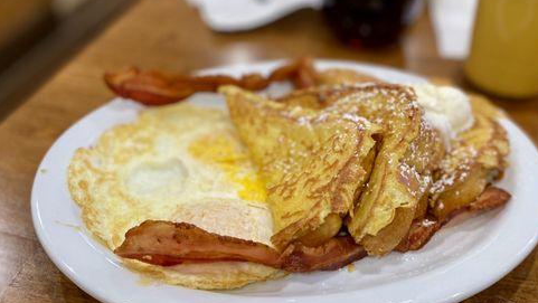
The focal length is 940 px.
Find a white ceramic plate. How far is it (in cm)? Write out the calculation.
Pixel: (300, 293)
Edges: (45, 248), (528, 253)
Apparent size = √((528 − 45)² + (253 − 248)²) = 483 px
Physical size ≈ 26.9 cm
Depth = focal length × physical size / apparent size = 940 × 26.9 / 483 = 52.4 cm
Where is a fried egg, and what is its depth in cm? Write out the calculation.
Pixel: (173, 188)
Edges: (82, 148), (272, 230)
Apparent size = √((272 − 82)² + (230 − 148)²) = 207 px
Physical size ≈ 13.0 cm
Depth = focal length × physical size / apparent size = 940 × 13.0 / 207 = 59.0 cm
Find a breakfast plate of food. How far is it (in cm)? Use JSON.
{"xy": [286, 198], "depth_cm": 55.3}
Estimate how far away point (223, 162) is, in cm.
61.2
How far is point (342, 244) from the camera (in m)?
0.542
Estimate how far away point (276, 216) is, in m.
0.551
